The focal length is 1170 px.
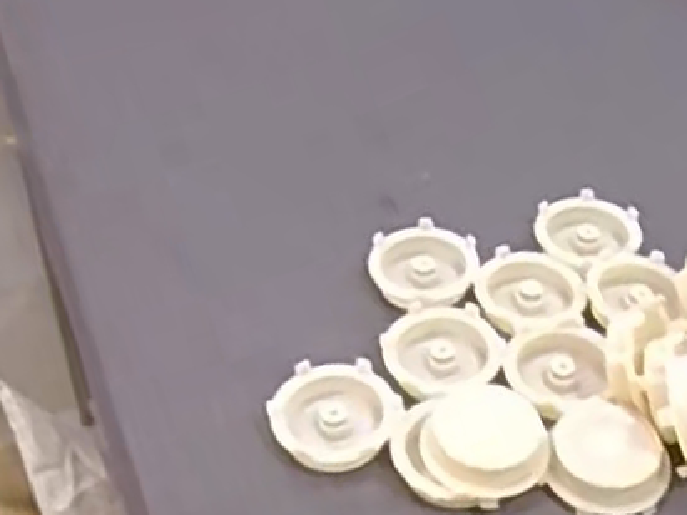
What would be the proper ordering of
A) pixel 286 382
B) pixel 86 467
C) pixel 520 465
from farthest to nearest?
pixel 86 467 → pixel 286 382 → pixel 520 465

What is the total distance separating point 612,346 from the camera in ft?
1.806

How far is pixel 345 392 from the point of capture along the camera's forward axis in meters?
0.571

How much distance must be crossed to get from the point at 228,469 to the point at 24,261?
1289 mm

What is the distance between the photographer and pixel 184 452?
1.831 ft

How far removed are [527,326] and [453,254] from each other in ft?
0.232

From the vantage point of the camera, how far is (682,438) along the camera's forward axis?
20.18 inches

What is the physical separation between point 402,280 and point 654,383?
16.3 cm

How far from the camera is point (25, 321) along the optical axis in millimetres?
1770

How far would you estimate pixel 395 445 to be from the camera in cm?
53.8

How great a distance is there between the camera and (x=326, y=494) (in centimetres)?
54.1

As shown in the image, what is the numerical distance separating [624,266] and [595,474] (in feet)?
0.456

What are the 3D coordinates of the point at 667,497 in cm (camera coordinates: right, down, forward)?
(14.6, 10.8, 52.4)

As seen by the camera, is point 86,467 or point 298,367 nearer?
point 298,367

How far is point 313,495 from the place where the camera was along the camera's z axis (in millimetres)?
541

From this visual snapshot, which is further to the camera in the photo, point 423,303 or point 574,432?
point 423,303

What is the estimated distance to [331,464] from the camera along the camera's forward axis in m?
0.538

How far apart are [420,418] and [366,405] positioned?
29 mm

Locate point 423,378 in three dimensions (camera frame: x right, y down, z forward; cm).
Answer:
(4.0, 6.0, 57.8)

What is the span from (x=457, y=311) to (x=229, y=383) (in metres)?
0.121

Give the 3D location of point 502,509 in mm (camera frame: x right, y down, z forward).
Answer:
(71, 111, 522)

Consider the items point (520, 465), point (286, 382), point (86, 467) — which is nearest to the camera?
point (520, 465)
